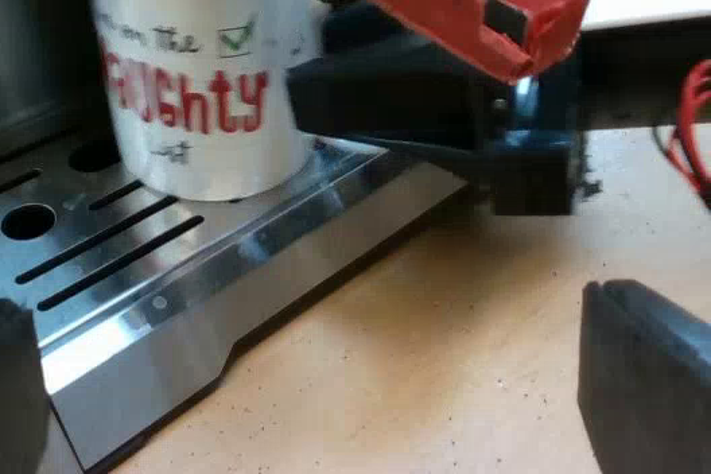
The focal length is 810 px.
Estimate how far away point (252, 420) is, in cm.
30.4
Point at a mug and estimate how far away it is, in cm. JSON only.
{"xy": [204, 22], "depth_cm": 25.9}
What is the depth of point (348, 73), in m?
0.259
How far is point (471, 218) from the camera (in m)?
0.384
